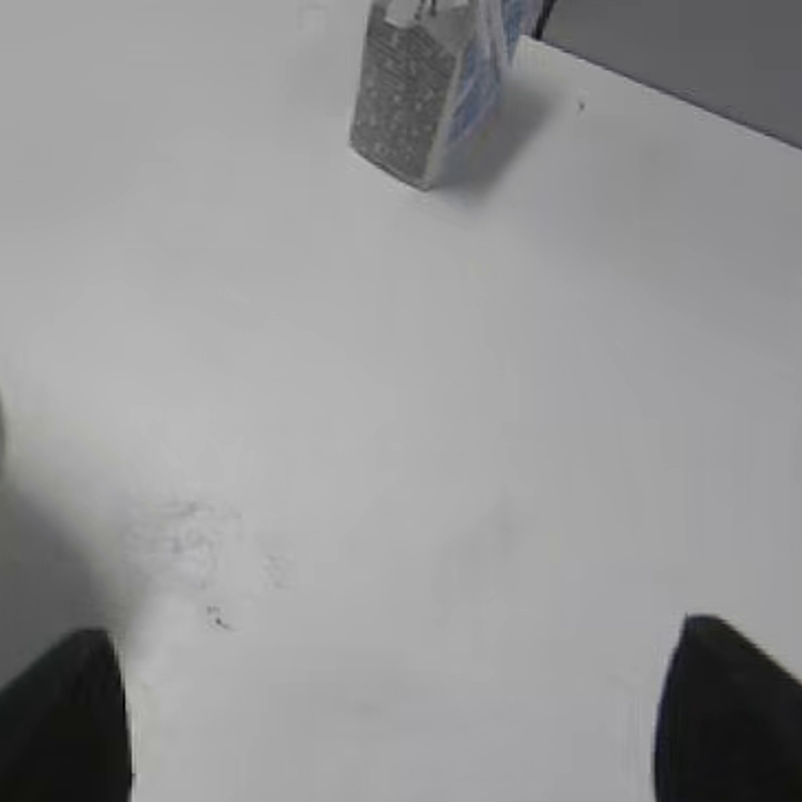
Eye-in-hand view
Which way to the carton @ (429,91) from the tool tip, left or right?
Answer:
Hmm, right.
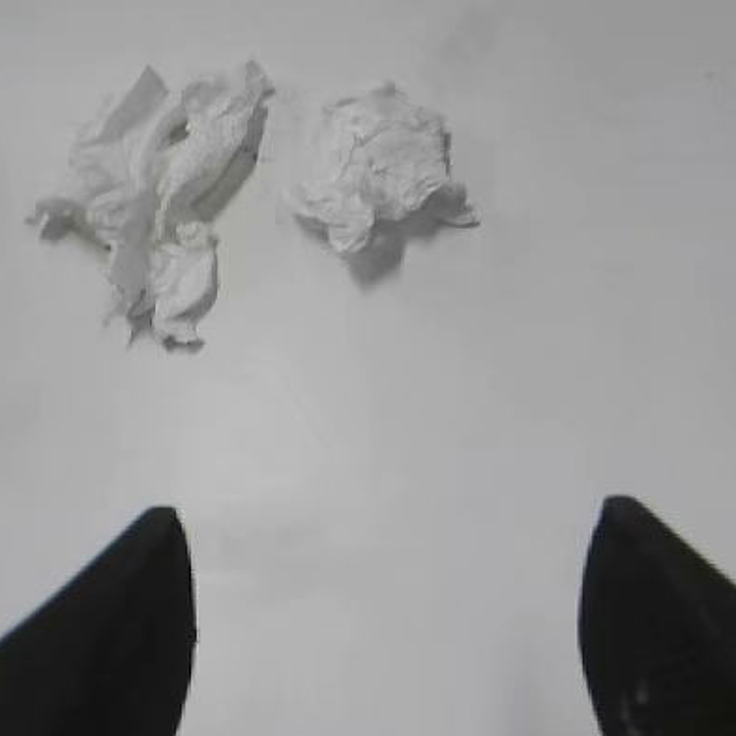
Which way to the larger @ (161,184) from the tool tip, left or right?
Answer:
Hmm, left.
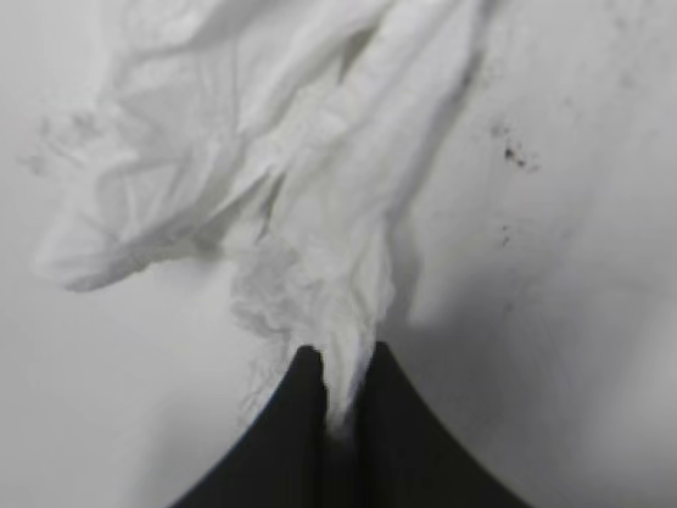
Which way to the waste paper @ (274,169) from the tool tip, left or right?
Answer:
Hmm, left.
